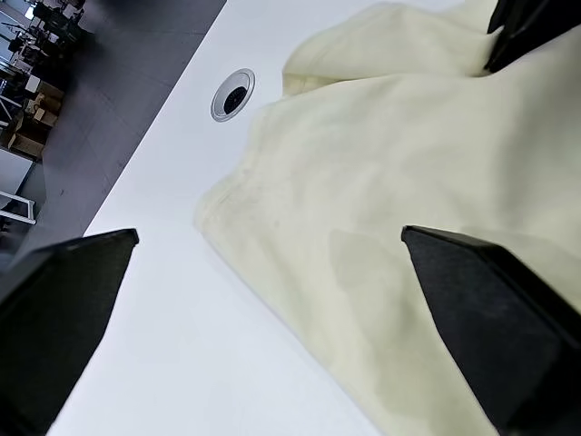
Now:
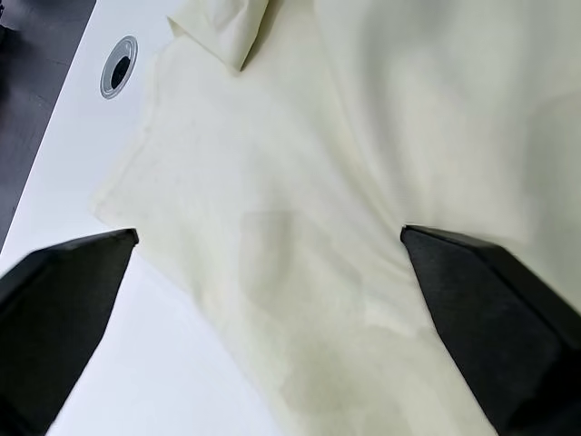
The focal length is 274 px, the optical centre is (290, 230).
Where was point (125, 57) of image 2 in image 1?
[241, 87]
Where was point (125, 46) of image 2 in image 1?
[242, 77]
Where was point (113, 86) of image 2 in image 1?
[227, 111]
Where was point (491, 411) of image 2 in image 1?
on the gripper
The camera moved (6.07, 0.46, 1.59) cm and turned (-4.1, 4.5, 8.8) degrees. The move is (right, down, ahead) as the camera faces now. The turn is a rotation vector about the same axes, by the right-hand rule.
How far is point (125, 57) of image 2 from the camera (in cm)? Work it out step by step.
Match in image 1: (241, 87)
Lens distortion: small
Without the rotation = (241, 87) rotated by (4.1, -4.5, -8.8) degrees = (192, 69)
Shift in x = 192 − 125 = 67 px
Pixels from centre = 192 − 290 = -98 px
Depth = (focal length × move right − pixels from centre × move ahead) ÷ shift = (274 × 6.07 − (-98) × 1.59) ÷ 67 = (1663.18 − (-155.82)) ÷ 67 = 1819 ÷ 67 = 27.1 cm
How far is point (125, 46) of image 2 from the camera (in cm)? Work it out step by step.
Match in image 1: (242, 77)
Lens distortion: small
Without the rotation = (242, 77) rotated by (4.1, -4.5, -8.8) degrees = (191, 58)
Shift in x = 191 − 125 = 66 px
Pixels from centre = 191 − 290 = -99 px
Depth = (focal length × move right − pixels from centre × move ahead) ÷ shift = (274 × 6.07 − (-99) × 1.59) ÷ 66 = (1663.18 − (-157.41)) ÷ 66 = 1820.59 ÷ 66 = 27.6 cm
